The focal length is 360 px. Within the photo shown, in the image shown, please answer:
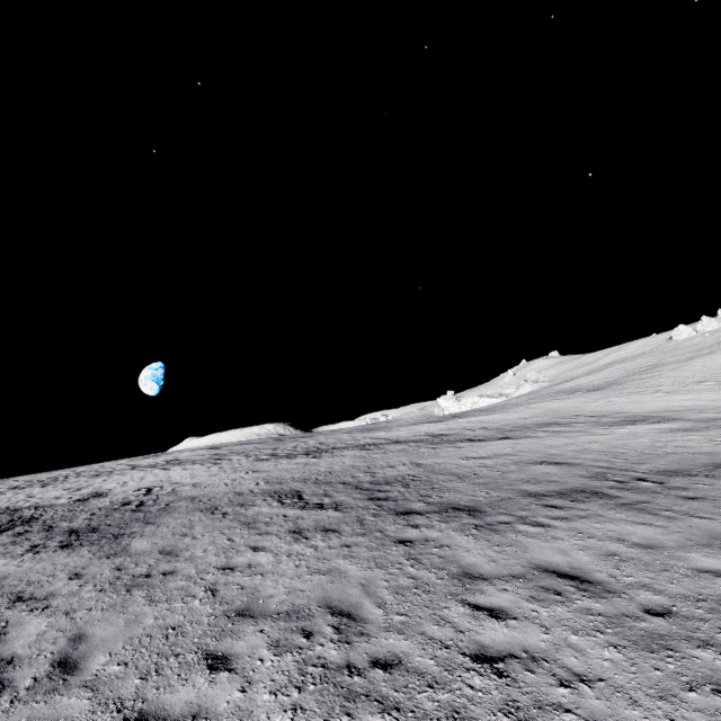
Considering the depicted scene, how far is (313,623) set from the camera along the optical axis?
575 cm

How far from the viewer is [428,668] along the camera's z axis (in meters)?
4.60

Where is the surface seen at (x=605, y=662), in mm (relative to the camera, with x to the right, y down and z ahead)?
(3043, 3756, 4477)

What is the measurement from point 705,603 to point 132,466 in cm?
4464

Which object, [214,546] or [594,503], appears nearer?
[214,546]

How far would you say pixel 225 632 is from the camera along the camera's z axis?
5715 mm

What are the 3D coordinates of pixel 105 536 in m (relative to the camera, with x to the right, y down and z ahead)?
(-8.16, 5.64, 11.52)

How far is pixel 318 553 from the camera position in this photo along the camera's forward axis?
8.47 m

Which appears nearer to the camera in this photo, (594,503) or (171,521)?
(594,503)

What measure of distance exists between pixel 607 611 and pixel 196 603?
6957mm

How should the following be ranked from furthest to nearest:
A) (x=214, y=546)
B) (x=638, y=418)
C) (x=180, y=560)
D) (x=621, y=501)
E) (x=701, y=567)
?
(x=638, y=418) → (x=621, y=501) → (x=214, y=546) → (x=180, y=560) → (x=701, y=567)

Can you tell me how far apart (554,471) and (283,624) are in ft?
40.2

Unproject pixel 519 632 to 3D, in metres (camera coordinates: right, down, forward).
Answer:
(2.28, 3.89, 5.15)

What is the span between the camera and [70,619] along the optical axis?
6.54 meters

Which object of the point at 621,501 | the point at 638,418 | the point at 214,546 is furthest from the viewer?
the point at 638,418

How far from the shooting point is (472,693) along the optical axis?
4.18m

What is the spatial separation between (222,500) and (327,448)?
15330mm

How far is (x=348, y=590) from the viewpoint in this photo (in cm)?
666

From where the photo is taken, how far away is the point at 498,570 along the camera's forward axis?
22.9 feet

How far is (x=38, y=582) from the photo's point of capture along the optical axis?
8328 mm

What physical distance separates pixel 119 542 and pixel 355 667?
371 inches

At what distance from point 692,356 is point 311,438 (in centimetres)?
5000

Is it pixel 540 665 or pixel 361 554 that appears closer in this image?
pixel 540 665
